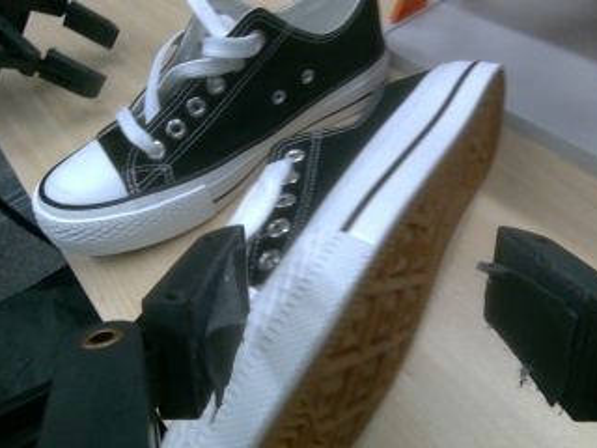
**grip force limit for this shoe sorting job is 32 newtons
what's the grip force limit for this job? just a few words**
32 newtons

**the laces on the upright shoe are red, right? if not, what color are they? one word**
white

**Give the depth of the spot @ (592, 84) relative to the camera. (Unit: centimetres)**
Around 25.9 centimeters

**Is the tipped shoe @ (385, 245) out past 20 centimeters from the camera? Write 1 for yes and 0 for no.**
0

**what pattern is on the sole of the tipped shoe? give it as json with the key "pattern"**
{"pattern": "diamond"}

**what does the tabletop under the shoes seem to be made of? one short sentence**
it looks like light wood or a wood-look laminate.

